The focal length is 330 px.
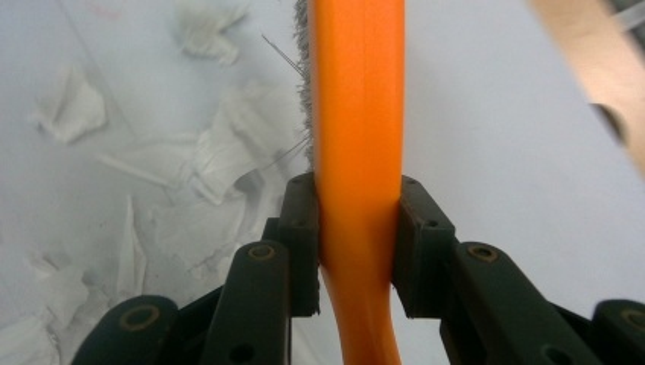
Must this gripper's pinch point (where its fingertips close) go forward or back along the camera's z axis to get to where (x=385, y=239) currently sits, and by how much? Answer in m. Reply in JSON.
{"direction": "back", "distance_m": 0.024}

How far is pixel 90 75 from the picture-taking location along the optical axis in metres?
0.196

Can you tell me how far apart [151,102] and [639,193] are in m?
0.348

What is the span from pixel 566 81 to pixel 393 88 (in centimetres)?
24.6

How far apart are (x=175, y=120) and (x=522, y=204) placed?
235mm

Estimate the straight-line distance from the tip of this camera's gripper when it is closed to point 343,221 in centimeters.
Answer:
2.6

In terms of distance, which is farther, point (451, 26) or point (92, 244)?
point (451, 26)

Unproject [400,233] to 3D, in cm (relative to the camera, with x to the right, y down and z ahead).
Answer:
(2.0, 1.3, 8.5)

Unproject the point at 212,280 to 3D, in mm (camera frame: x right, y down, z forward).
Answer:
(-61, 55, 185)

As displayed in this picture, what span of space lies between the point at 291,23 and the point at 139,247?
16.8 cm

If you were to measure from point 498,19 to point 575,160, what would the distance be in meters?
0.120

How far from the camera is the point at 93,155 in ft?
0.618

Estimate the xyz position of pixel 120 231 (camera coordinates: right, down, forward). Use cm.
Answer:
(-11.2, 2.8, 18.4)

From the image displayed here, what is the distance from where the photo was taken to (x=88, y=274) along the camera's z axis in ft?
0.584

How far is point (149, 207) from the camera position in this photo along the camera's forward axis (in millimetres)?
188

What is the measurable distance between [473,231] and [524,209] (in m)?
0.043

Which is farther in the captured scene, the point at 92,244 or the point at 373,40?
the point at 92,244

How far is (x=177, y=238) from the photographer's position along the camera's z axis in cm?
18.7

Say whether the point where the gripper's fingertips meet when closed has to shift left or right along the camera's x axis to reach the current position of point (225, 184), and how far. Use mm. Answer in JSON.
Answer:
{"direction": "left", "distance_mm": 66}

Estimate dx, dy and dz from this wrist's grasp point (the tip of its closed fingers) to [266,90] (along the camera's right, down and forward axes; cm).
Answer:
(-4.4, -6.5, 9.8)

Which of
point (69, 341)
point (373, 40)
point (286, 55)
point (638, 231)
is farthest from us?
point (638, 231)

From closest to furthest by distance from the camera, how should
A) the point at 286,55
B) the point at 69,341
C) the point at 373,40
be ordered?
1. the point at 373,40
2. the point at 69,341
3. the point at 286,55

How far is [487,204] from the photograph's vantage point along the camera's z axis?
0.733 feet

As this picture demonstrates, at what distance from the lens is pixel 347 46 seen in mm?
77

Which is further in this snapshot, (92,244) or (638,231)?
(638,231)

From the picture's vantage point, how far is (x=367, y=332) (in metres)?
0.093

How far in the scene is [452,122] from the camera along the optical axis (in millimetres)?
228
